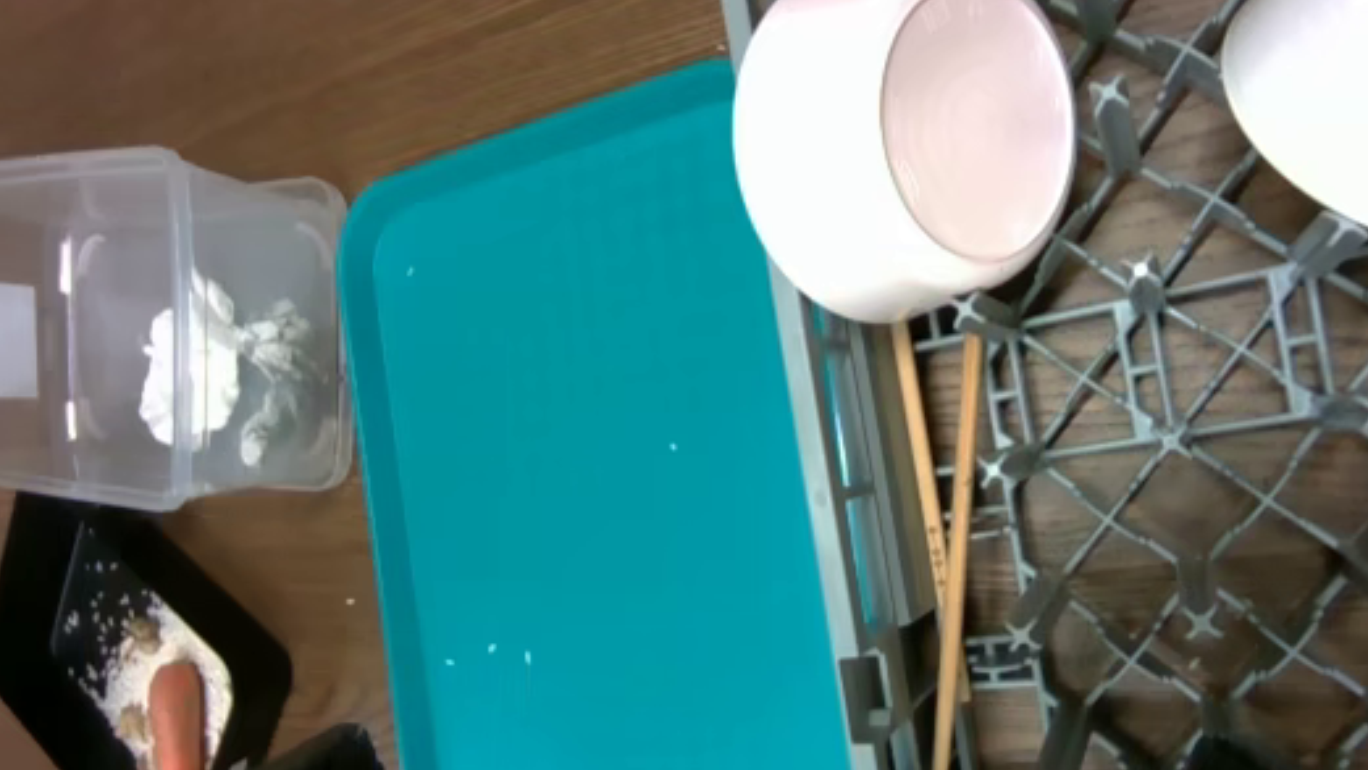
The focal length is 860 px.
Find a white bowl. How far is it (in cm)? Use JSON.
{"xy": [907, 88], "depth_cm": 23.8}
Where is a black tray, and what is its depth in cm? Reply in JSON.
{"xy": [90, 555], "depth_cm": 64.1}
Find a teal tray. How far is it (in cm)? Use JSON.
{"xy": [626, 768], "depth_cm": 44.4}
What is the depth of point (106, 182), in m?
0.471
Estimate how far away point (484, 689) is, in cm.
48.3
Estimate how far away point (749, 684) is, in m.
0.409
